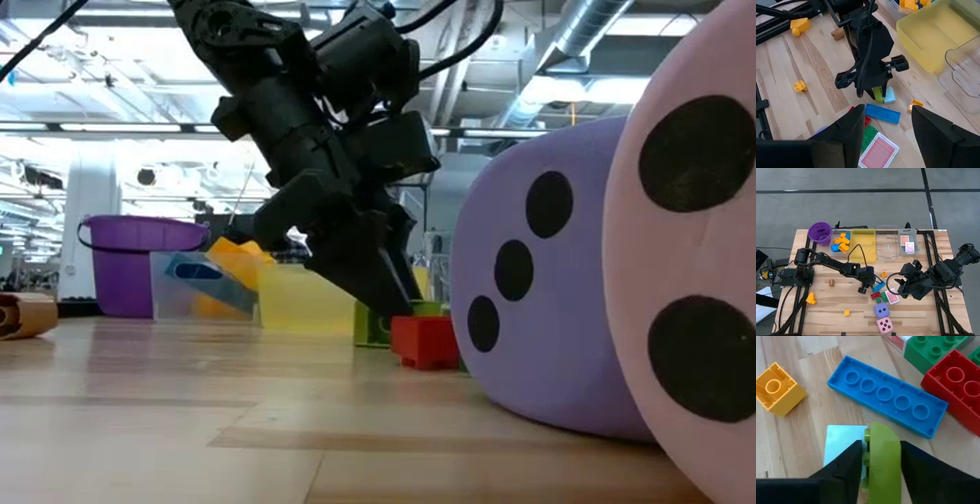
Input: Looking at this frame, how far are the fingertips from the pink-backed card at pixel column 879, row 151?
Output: 297 millimetres.
